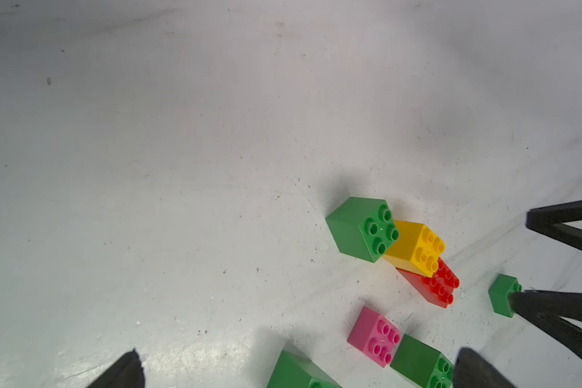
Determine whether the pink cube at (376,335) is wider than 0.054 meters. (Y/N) N
